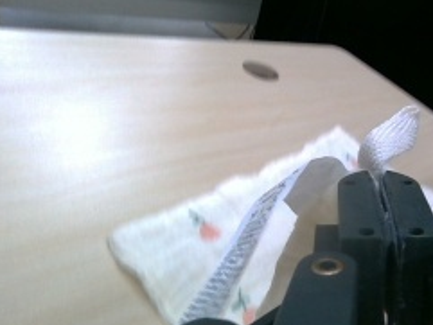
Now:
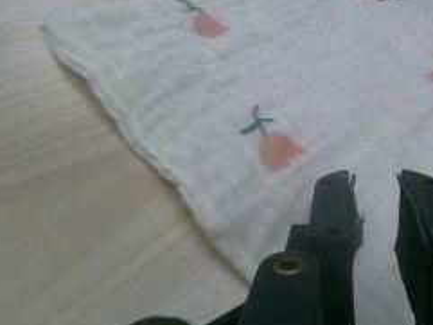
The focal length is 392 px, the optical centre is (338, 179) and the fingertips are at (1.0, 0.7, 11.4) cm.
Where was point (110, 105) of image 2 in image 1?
[153, 295]
